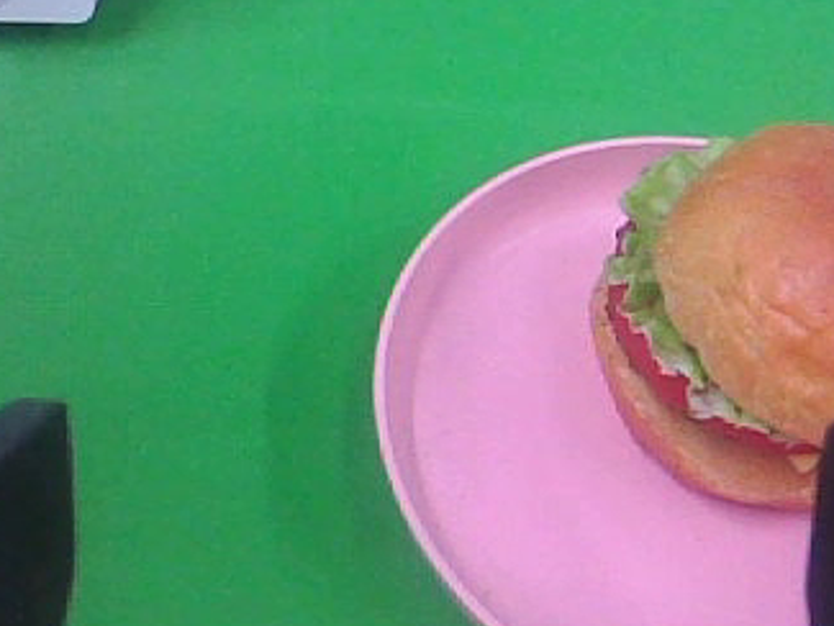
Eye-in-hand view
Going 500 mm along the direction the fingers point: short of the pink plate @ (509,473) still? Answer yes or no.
No

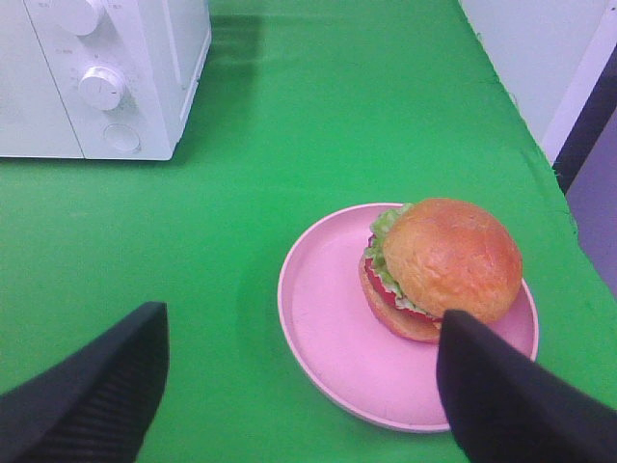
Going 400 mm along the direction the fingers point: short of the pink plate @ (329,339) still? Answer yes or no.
No

